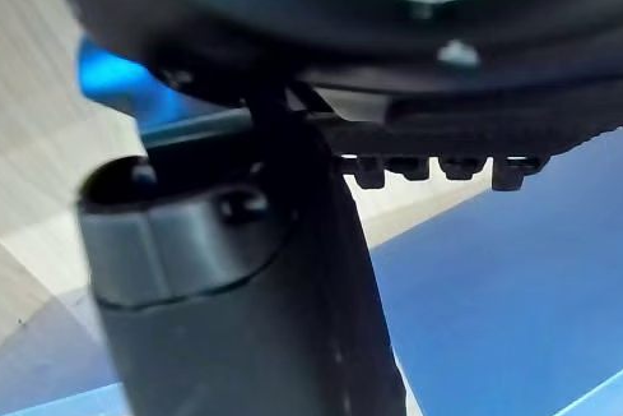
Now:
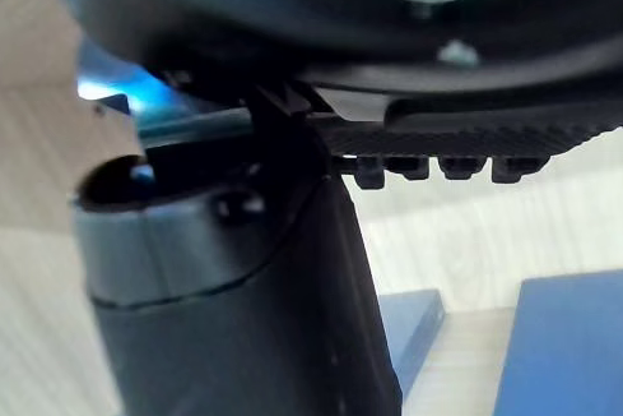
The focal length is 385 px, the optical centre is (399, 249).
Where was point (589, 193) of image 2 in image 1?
hidden
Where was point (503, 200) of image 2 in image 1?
hidden
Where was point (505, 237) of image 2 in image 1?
hidden
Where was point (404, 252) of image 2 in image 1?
hidden
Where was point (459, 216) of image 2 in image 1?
hidden
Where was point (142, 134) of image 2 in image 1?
on the gripper
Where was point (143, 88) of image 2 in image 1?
moved
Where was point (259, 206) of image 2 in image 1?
on the gripper
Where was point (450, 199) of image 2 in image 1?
hidden
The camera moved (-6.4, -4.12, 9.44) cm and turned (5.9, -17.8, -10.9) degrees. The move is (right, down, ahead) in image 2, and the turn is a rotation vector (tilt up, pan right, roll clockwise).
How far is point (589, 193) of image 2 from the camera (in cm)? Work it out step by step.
In image 1: hidden, so can't triangulate
Depth by eye ≈ 33.4 cm
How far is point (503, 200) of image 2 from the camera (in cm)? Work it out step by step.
In image 1: hidden, so can't triangulate
Depth by eye ≈ 36.6 cm
